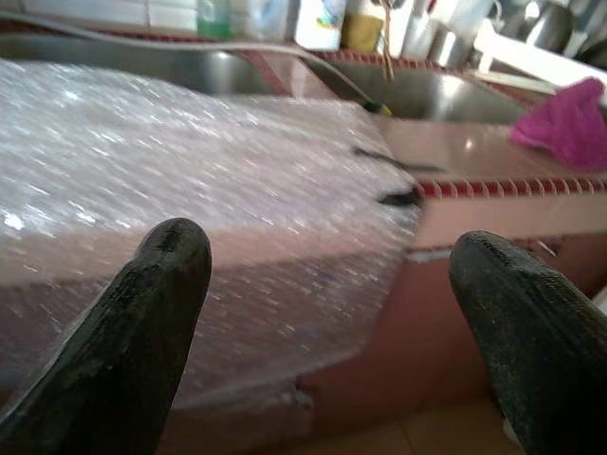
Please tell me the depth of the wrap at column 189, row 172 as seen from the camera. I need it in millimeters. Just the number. 287
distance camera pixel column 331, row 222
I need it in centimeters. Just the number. 30.6
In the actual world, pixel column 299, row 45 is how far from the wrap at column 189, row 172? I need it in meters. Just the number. 0.557
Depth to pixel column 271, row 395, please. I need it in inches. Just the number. 24.6
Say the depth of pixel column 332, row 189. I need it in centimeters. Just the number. 31.4
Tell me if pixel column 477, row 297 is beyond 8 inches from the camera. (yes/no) No.
